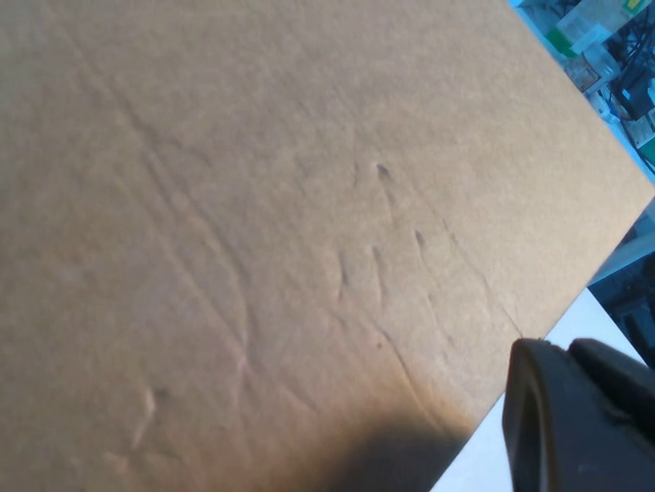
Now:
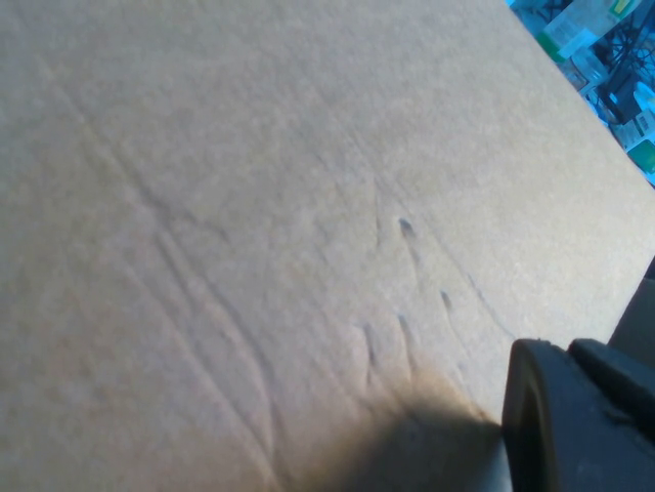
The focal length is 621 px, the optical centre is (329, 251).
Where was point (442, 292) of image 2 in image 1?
[416, 231]
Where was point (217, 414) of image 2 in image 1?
[195, 307]
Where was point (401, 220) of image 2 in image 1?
[379, 166]
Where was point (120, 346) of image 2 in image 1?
[108, 242]
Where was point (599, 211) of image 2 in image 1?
[580, 175]
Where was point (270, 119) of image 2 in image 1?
[255, 68]
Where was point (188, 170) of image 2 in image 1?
[175, 104]
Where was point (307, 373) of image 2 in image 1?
[281, 284]
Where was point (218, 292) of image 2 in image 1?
[200, 208]
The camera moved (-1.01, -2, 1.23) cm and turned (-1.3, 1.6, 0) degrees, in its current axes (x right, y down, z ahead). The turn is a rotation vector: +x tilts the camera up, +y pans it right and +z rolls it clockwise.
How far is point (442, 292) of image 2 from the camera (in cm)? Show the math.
In image 1: (416, 231)
Lens distortion: small
Without the rotation = (416, 231) rotated by (1.3, -1.6, 0) degrees = (398, 217)
Parallax in y = 217 - 292 = -75 px
Pixels from centre = 217 - 251 = -34 px
Depth = (focal length * move down - pixels from centre * move ahead) / parallax = (621 * (-2) - (-34) * 1.23) / (-75) = (-1242 - (-41.82)) / (-75) = -1200.18 / (-75) = 16.0 cm
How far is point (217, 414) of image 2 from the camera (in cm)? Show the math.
In image 1: (195, 307)
Lens distortion: small
Without the rotation = (195, 307) rotated by (1.3, -1.6, 0) degrees = (177, 293)
Parallax in y = 293 - 414 = -121 px
Pixels from centre = 293 - 251 = 42 px
Depth = (focal length * move down - pixels from centre * move ahead) / parallax = (621 * (-2) - 42 * 1.23) / (-121) = (-1242 - 51.66) / (-121) = -1293.66 / (-121) = 10.7 cm
